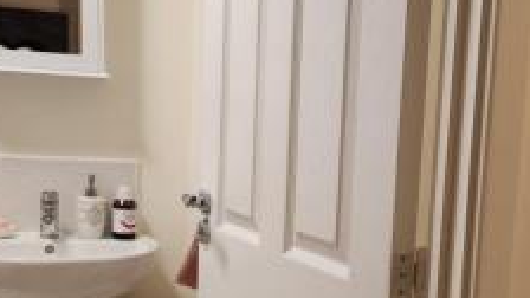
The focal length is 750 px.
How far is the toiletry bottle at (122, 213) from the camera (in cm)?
217.4
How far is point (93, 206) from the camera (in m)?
2.15
